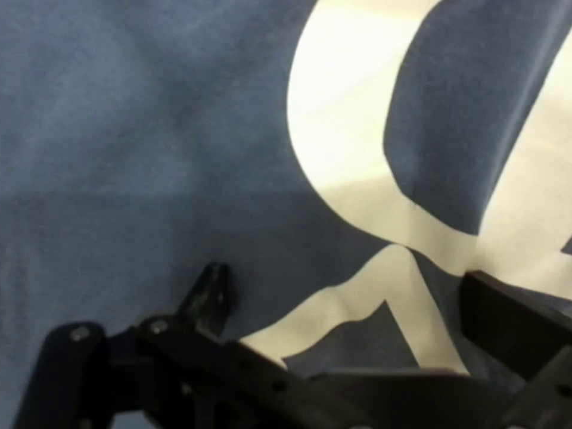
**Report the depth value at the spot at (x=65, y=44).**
Approximately 5.0 in.

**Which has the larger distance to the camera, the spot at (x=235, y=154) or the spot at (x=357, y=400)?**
The spot at (x=235, y=154).

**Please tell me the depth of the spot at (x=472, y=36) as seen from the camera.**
Approximately 5.1 in.

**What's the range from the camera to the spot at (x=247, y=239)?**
Approximately 5.7 in.

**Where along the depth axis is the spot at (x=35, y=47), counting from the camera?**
Approximately 5.0 in.

